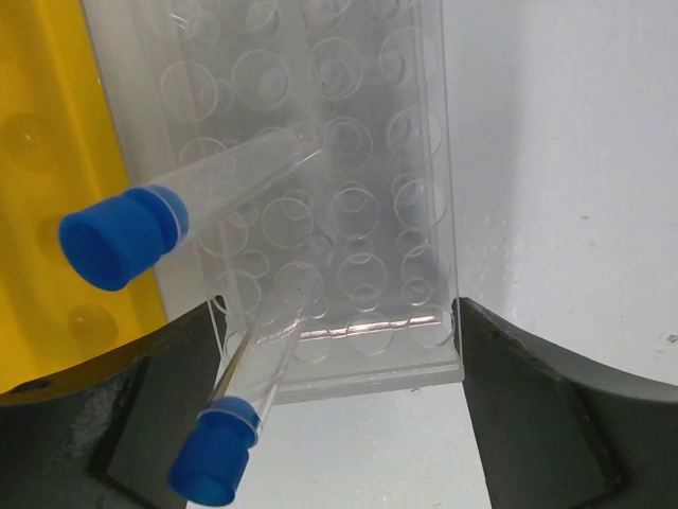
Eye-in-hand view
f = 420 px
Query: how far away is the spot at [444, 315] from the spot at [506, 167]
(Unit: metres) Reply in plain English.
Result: Somewhere around 0.059 metres.
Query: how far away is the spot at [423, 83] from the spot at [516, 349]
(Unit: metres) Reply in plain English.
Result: Somewhere around 0.088 metres.
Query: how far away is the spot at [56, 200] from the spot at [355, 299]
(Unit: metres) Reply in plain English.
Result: Somewhere around 0.108 metres.
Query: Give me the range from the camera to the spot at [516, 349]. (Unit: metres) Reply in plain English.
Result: Roughly 0.094 metres.
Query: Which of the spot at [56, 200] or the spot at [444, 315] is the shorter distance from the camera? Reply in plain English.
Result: It's the spot at [56, 200].
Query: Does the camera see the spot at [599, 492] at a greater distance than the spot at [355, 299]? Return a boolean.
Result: false
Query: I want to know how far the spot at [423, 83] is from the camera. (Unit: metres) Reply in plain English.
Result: About 0.134 metres.
